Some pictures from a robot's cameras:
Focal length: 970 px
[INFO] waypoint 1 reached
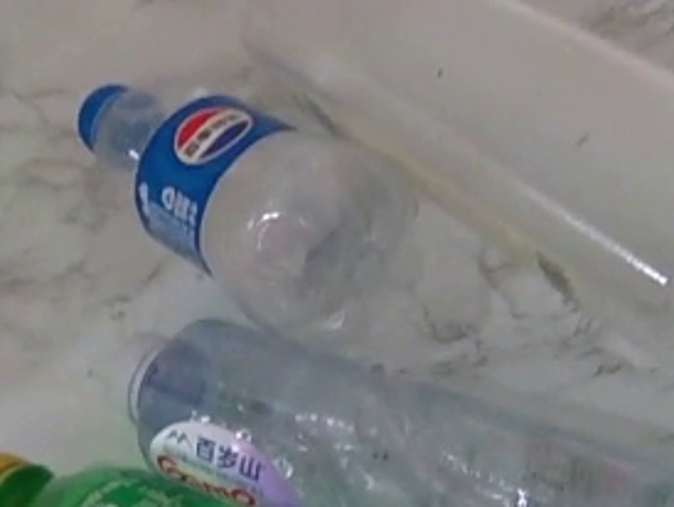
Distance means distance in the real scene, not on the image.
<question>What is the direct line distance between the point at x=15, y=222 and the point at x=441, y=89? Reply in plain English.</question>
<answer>That's roughly 0.225 m.</answer>
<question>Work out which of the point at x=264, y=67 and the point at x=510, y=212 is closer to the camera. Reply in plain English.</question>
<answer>I'd say the point at x=510, y=212.</answer>
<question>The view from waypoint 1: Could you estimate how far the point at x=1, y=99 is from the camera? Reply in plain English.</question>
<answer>It's 0.458 m away.</answer>
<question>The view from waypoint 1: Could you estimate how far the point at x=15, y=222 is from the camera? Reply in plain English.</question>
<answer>I'd estimate 0.421 m.</answer>
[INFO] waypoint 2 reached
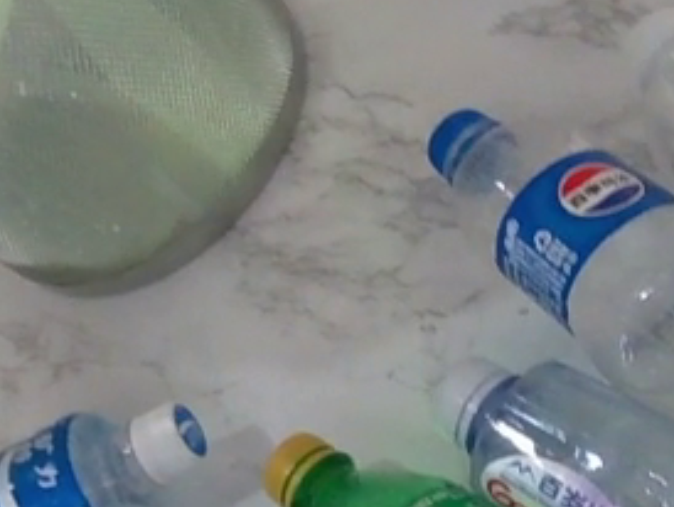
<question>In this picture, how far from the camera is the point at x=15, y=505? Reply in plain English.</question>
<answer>Estimated at 0.383 m.</answer>
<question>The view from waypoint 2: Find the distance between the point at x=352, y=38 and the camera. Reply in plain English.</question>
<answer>It's roughly 0.515 m from the lens.</answer>
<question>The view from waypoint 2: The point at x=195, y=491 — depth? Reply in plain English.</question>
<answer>Roughly 0.421 m from the viewpoint.</answer>
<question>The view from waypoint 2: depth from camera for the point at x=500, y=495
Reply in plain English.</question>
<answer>Estimated at 0.320 m.</answer>
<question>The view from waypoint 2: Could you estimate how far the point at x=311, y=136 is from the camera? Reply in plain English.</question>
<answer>Its depth is about 0.495 m.</answer>
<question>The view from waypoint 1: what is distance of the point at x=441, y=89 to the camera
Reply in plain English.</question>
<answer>The point at x=441, y=89 sits about 0.280 m away.</answer>
